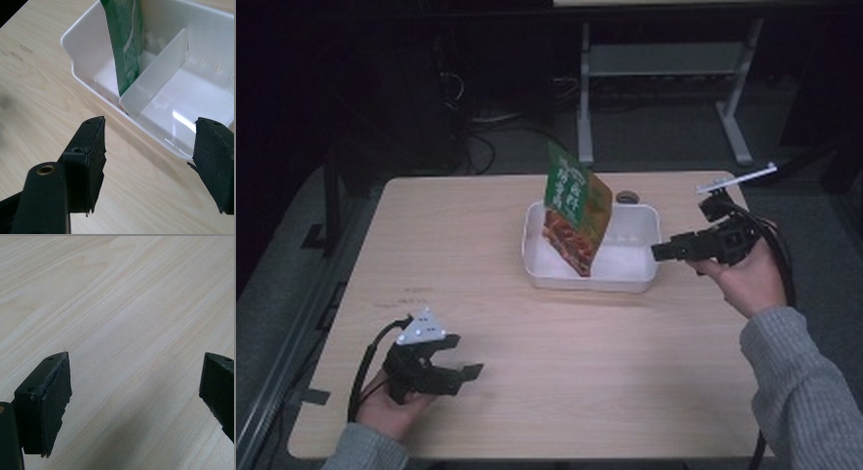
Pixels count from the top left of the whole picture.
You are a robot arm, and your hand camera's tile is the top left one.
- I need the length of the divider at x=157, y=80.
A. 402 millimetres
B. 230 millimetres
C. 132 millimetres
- C
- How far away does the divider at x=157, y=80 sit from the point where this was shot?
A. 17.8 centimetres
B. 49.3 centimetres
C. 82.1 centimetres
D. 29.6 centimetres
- D
